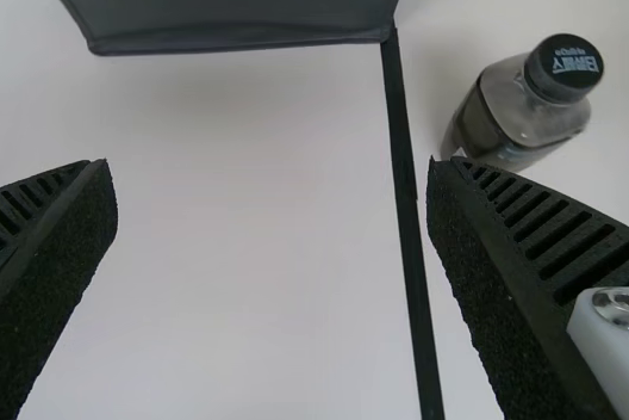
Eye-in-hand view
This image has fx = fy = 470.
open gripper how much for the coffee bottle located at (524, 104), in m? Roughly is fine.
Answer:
About 0.07 m.
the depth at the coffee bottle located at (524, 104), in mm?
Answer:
That's 293 mm.
